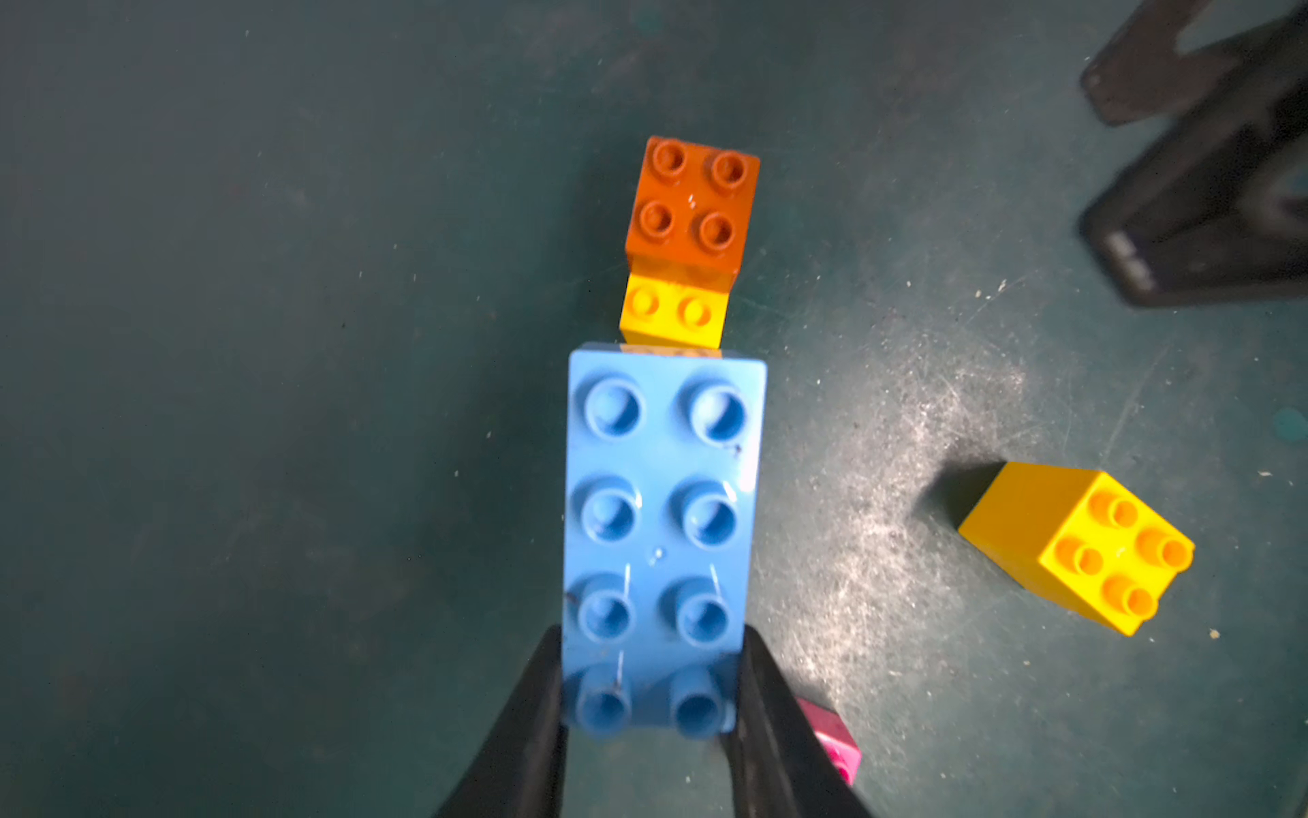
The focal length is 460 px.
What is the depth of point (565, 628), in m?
0.080
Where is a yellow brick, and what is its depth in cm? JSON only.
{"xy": [1065, 529], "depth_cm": 12.9}
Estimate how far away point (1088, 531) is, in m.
0.129
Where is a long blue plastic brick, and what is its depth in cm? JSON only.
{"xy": [665, 410], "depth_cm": 7.6}
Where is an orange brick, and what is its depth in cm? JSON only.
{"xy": [697, 189], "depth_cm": 11.9}
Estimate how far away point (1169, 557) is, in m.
0.128
